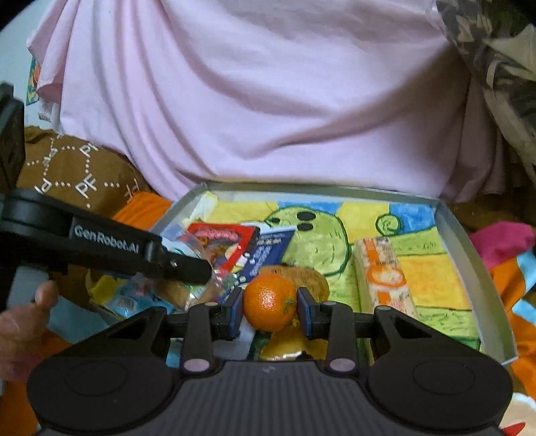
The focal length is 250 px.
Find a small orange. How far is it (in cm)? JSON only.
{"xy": [269, 305], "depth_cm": 12.3}
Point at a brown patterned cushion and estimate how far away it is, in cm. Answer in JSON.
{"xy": [77, 174], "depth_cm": 25.6}
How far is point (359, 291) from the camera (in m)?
0.197
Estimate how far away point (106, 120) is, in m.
0.333
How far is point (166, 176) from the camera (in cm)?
35.5
